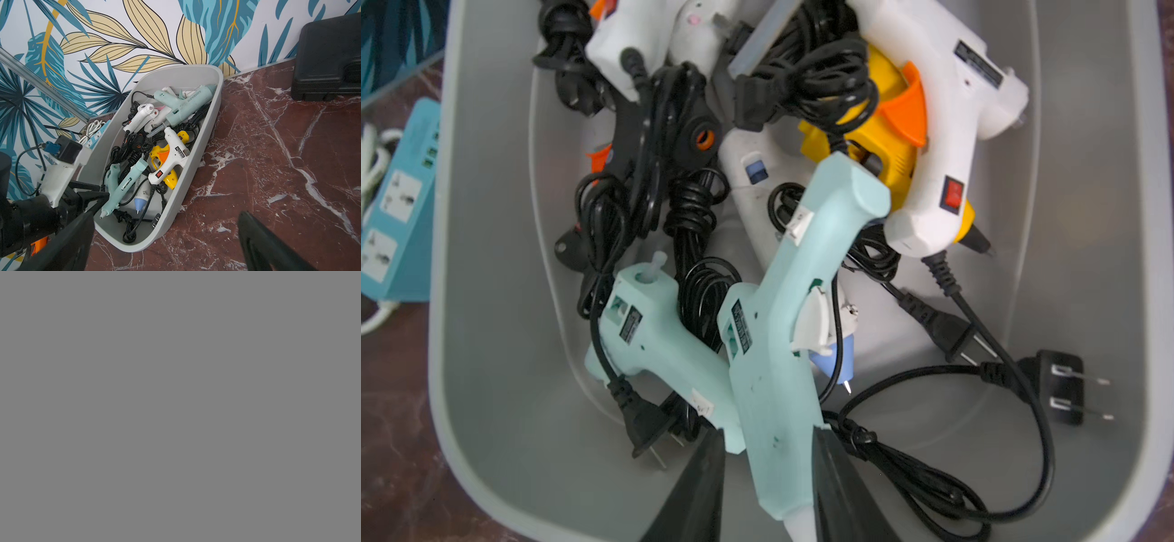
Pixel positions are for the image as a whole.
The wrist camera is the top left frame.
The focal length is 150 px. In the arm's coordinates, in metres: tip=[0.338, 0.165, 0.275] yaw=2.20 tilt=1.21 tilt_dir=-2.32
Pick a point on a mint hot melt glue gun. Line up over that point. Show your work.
Mint hot melt glue gun: pixel (120, 188)
Going straight down, the gripper lands at: (231, 253)
Error right in the image ≈ -0.205 m
Error up in the image ≈ 0.114 m
Image right, in the arm's axes = (cos(yaw), sin(yaw)) = (cos(2.20), sin(2.20)) = (-0.589, 0.808)
Image up, in the arm's axes = (-sin(yaw), cos(yaw)) = (-0.808, -0.589)
Move = error right × image right + error up × image up = -0.205 × (-0.589, 0.808) + 0.114 × (-0.808, -0.589) = (0.029, -0.233) m
New position = tip + move = (0.338, 0.165) + (0.029, -0.233) = (0.367, -0.068) m
Distance to move = √(0.029² + (-0.233)²) = 0.235 m
Already lined up (within 0.02 m)? 0.235 ≥ 0.02, so no
